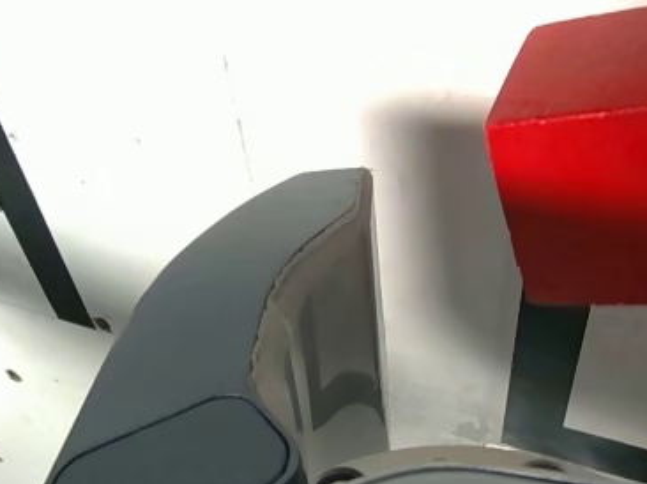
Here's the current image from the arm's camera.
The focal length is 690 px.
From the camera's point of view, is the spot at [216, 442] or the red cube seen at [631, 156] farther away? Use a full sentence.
Out of the red cube seen at [631, 156] and the spot at [216, 442], the one further from the camera is the red cube seen at [631, 156].

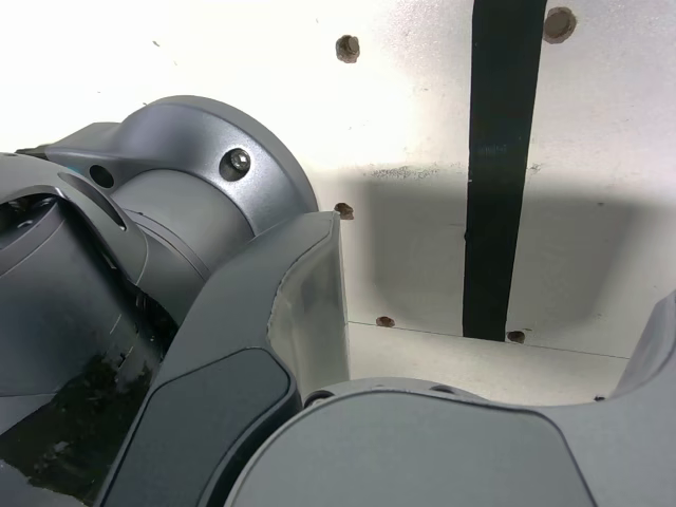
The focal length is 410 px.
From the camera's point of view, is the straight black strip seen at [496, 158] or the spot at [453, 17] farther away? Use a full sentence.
Out of the spot at [453, 17] and the straight black strip seen at [496, 158], the one further from the camera is the straight black strip seen at [496, 158].

